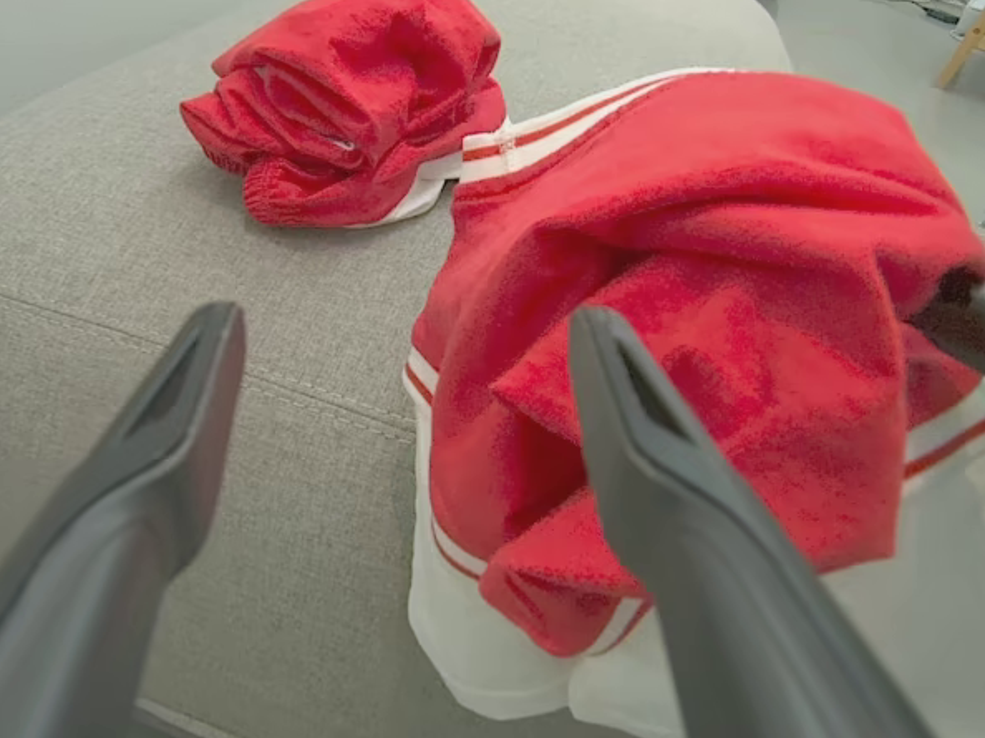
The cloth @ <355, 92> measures 5.3 inches across.
